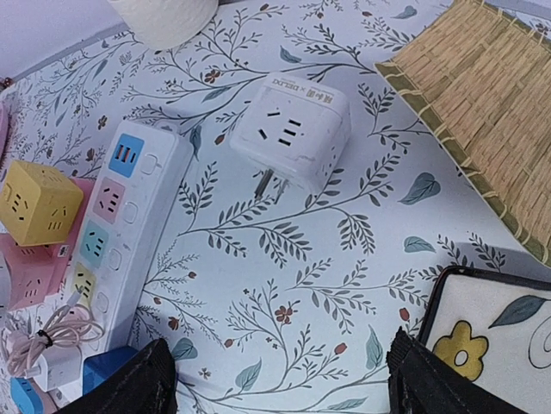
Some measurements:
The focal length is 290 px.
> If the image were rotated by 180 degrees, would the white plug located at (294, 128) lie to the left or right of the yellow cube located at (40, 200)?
Left.
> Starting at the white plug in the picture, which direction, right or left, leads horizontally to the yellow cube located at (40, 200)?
Left.
